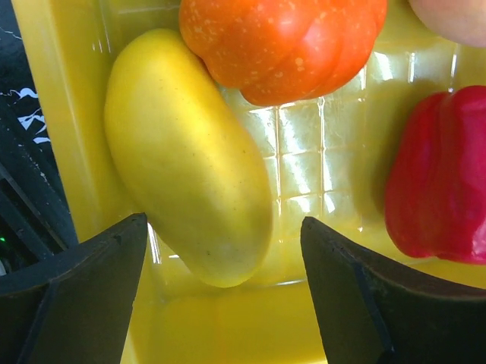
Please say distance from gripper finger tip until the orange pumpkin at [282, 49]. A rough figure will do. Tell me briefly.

Estimated at 77 mm.

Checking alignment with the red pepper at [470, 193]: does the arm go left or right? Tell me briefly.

right

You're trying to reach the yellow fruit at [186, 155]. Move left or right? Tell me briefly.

Confirmed: left.

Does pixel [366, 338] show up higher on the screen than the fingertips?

No.

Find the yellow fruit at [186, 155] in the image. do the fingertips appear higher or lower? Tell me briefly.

In the image, the fingertips appear lower than the yellow fruit at [186, 155].

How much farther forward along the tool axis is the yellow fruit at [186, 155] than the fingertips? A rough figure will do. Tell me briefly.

7 mm more.

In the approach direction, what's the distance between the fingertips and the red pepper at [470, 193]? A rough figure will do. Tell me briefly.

The red pepper at [470, 193] is 11 mm ahead.

